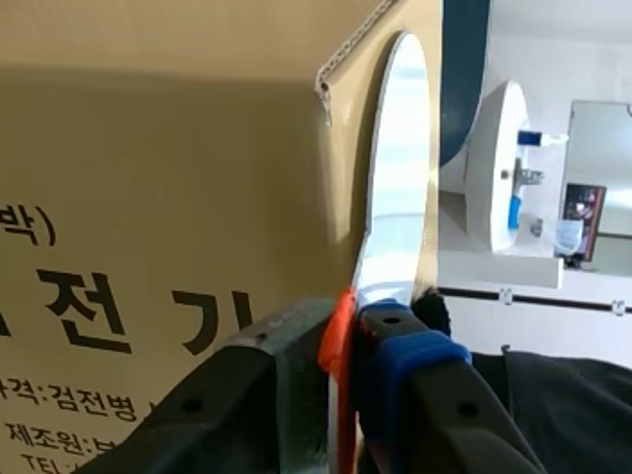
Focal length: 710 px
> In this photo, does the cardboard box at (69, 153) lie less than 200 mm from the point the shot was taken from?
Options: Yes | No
Yes
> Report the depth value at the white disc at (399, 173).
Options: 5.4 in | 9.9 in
5.4 in
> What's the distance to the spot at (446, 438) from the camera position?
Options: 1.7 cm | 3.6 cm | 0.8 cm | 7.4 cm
7.4 cm
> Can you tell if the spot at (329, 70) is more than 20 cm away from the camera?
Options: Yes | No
No
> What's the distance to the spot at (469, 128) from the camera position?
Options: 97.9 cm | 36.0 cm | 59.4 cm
59.4 cm
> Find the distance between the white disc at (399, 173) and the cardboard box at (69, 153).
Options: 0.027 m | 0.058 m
0.058 m
